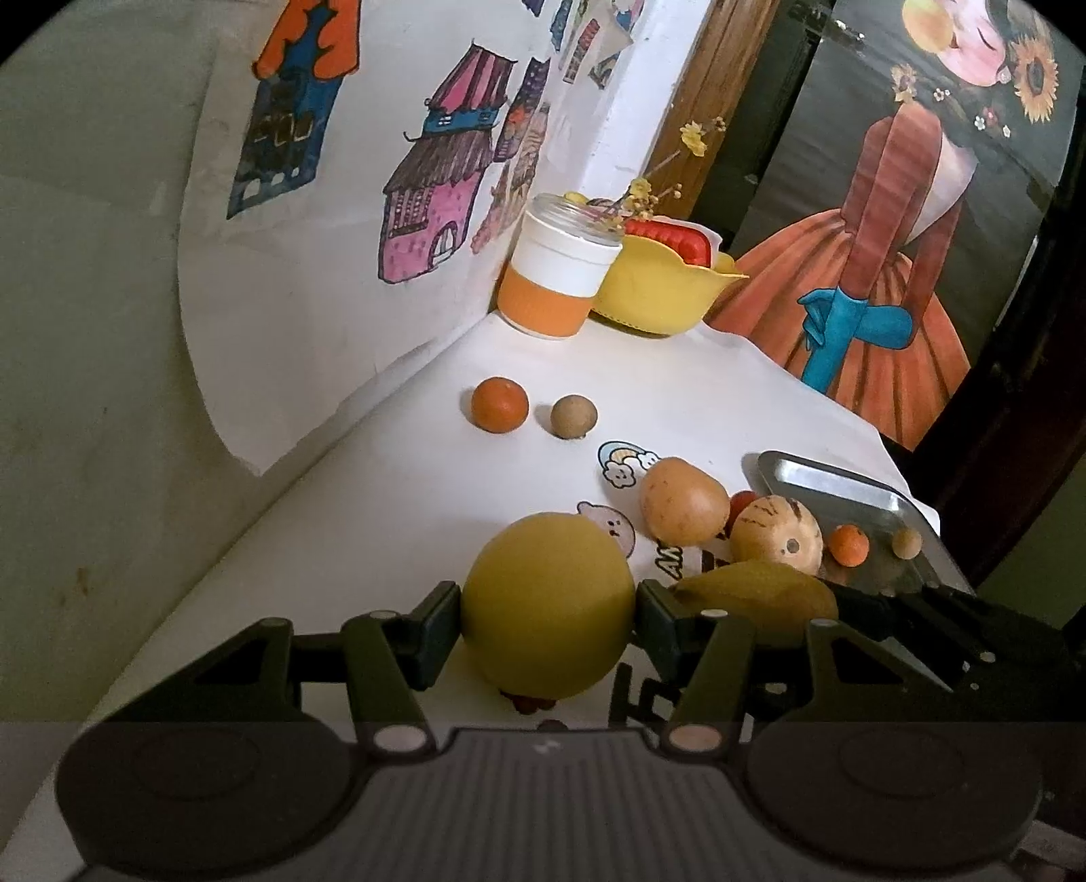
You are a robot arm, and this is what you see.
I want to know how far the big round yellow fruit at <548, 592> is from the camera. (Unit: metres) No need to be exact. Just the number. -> 0.13
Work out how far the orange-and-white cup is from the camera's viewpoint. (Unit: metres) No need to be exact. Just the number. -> 0.36
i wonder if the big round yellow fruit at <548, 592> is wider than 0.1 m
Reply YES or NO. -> NO
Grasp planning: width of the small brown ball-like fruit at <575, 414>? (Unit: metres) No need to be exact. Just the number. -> 0.03
